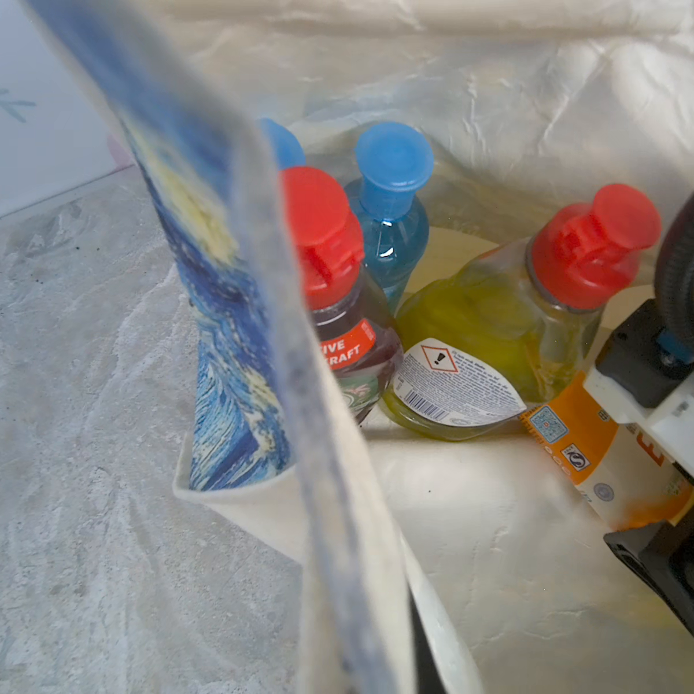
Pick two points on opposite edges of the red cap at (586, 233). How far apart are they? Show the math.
Actual span: about 3.0 cm
Opposite edges: (562, 209), (632, 279)
Span in pixels = sqrt((632 - 562)^2 + (279 - 209)^2) = 99 px
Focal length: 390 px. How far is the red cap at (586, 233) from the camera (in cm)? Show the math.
Depth = focal length * actual span / span in pixels = 390 * 3.0 / 99 = 11.8 cm
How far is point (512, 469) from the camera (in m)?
0.277
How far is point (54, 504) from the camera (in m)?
0.241
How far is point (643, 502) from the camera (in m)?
0.259
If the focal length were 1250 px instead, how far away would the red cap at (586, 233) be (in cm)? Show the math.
Depth = focal length * actual span / span in pixels = 1250 * 3.0 / 99 = 37.9 cm
